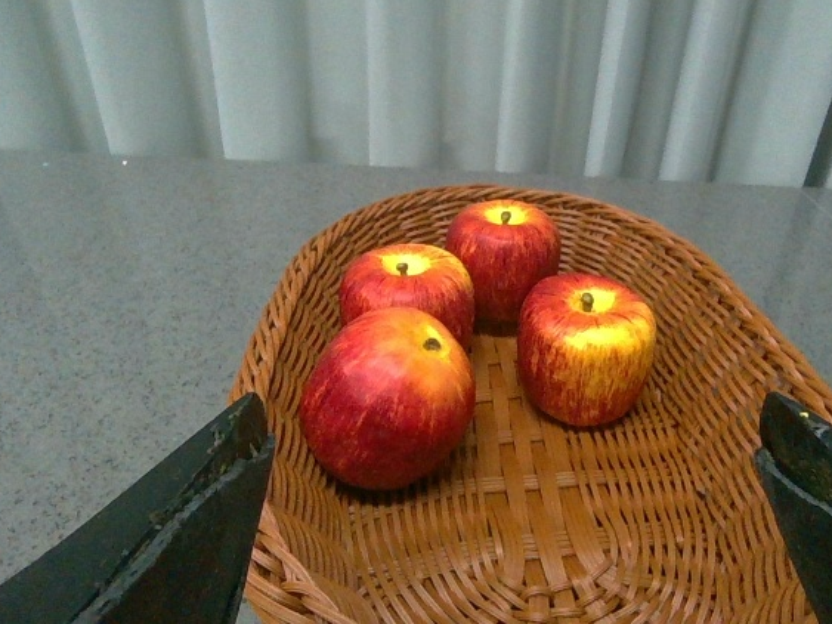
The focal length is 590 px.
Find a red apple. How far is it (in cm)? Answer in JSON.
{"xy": [423, 277], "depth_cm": 29.5}
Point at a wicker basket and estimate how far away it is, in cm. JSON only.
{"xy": [636, 519], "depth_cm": 25.0}
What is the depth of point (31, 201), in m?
0.557
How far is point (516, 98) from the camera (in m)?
0.624
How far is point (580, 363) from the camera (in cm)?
27.2
